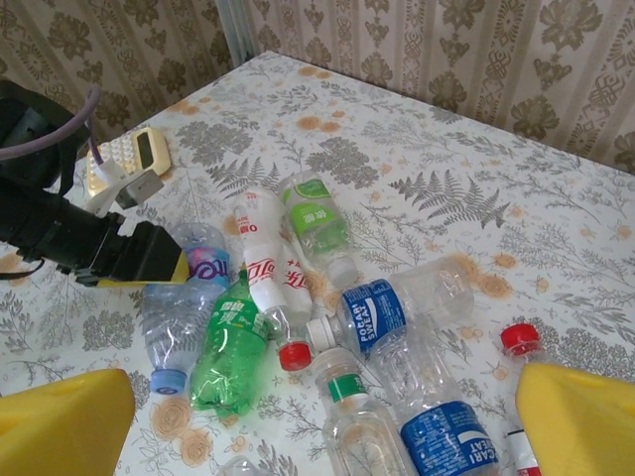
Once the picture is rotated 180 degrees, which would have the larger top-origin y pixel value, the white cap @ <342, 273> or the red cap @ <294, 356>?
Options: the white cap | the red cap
the white cap
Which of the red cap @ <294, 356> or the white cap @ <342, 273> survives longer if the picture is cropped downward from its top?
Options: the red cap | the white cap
the red cap
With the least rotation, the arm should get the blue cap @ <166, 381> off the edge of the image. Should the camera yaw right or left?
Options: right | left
right
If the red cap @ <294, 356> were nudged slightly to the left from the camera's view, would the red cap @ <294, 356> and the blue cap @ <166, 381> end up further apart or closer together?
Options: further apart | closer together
closer together
